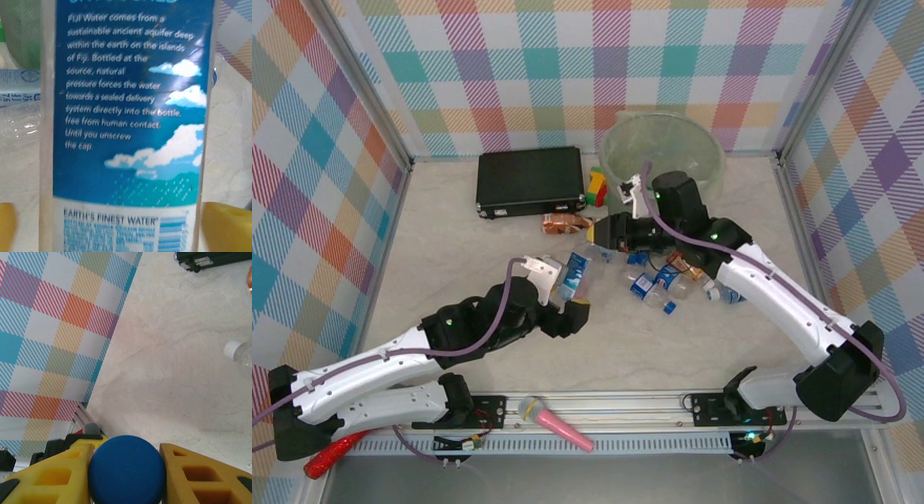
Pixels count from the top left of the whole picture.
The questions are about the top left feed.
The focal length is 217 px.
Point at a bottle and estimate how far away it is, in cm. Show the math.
Location: (128, 132)
Edges: (43, 130), (205, 134)
Size in pixels = √((205 - 43)² + (134 - 130)²) = 162 px
Actual size ≈ 4.6 cm
Distance = focal length × actual size / size in pixels = 217 × 4.6 / 162 = 6.2 cm
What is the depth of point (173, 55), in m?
0.056
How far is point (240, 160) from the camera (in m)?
0.421
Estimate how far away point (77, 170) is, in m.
0.061
